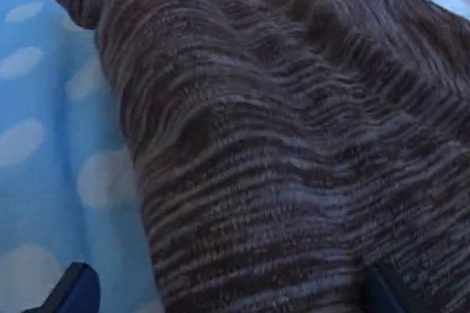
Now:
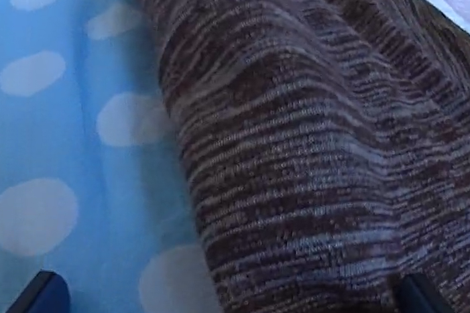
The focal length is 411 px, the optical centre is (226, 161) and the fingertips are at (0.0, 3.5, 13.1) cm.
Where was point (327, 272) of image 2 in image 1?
out of view
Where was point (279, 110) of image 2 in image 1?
[217, 167]
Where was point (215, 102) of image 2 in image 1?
[164, 162]
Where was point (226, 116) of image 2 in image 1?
[171, 177]
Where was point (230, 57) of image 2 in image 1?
[170, 116]
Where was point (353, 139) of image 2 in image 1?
[299, 186]
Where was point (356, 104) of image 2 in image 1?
[310, 140]
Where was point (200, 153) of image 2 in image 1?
[151, 216]
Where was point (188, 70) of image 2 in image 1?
[142, 130]
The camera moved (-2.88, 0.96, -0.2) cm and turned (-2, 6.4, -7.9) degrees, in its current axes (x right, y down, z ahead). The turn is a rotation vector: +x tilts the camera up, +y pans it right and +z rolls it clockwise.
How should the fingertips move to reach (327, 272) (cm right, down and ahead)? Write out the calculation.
In image 1: out of view, so can't triangulate
Depth ≈ 9.7 cm
Right of the camera ≈ 2.5 cm
Down from the camera ≈ 2.8 cm
From the fingertips = (right, down, depth) - fingertips = (2.5, 2.8, 9.7) - (0.0, 3.5, 13.1) = (2.5, -0.7, -3.4) cm
Between the fingers? maybe
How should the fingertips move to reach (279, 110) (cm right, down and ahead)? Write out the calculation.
In image 1: (217, 167)
Lens distortion: small
Without the rotation = (217, 167) rotated by (2, -6.4, 7.9) degrees = (171, 148)
Parallax in x = 171 - 279 = -108 px
Pixels from centre = 171 - 226 = -55 px
Depth = (focal length × move right - pixels from centre × move ahead) / parallax = (411 × (-2.88) - (-55) × (-0.2)) / (-108) = (-1183.68 - 11) / (-108) = -1194.68 / (-108) = 11.1 cm
Right of the camera = (x - centre x) × depth / focal length = (279 - 226) × 11.1 / 411 = 1.4 cm
Down from the camera = (y - centre y) × depth / focal length = (110 - 161) × 11.1 / 411 = -1.4 cm
From the fingertips = (right, down, depth) - fingertips = (1.4, -1.4, 11.1) - (0.0, 3.5, 13.1) = (1.4, -4.9, -2.0) cm
Between the fingers? no
